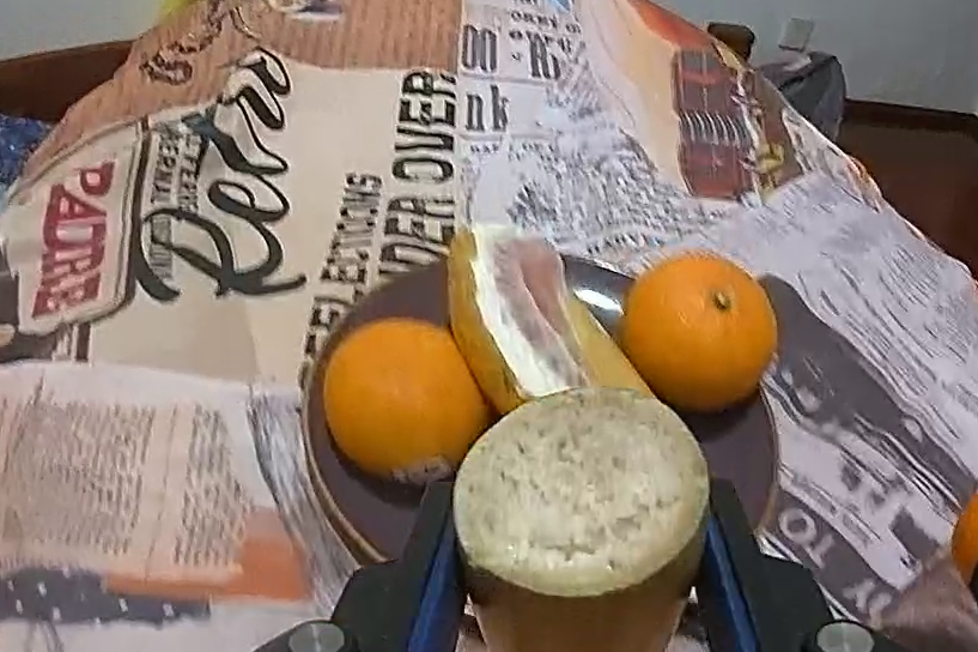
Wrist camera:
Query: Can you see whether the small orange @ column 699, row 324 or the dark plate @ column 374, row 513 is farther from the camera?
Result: small orange
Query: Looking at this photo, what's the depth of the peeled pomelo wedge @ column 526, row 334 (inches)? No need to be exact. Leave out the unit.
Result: 10
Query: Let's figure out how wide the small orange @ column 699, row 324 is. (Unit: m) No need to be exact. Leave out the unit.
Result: 0.06
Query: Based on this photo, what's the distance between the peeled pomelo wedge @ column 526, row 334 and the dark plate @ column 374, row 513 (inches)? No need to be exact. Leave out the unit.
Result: 3
